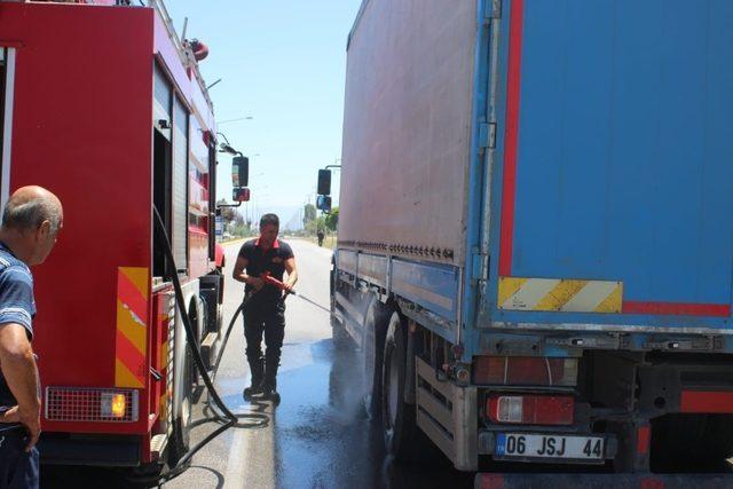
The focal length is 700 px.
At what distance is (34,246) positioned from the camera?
261 centimetres

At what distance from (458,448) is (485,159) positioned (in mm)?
1528

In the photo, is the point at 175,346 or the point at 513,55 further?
the point at 175,346

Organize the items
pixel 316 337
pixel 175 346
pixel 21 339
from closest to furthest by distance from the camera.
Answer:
pixel 21 339
pixel 175 346
pixel 316 337

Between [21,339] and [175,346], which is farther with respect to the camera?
[175,346]

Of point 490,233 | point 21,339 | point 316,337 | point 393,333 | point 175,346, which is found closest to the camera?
point 21,339

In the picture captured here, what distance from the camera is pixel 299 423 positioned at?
21.2 feet

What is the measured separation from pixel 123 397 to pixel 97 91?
163 cm

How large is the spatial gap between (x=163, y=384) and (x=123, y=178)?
1.27m

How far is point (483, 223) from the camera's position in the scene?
3.62 m

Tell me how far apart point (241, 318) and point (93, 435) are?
408 inches

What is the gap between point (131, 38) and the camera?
3.71 meters

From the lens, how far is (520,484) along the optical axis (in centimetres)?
372

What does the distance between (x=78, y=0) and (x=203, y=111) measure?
263 cm

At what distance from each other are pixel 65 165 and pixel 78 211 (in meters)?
0.25

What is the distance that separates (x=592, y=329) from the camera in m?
3.68

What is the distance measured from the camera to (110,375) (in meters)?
3.71

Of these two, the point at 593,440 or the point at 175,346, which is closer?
the point at 593,440

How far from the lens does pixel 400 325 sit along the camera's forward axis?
5.43 m

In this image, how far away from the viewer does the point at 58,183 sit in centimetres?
369

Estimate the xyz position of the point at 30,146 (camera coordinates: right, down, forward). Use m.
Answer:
(-1.76, -0.51, 3.67)

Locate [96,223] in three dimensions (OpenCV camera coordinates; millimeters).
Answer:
(-1424, -109, 3711)

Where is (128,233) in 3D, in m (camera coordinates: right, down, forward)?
(-1.26, -0.06, 3.72)
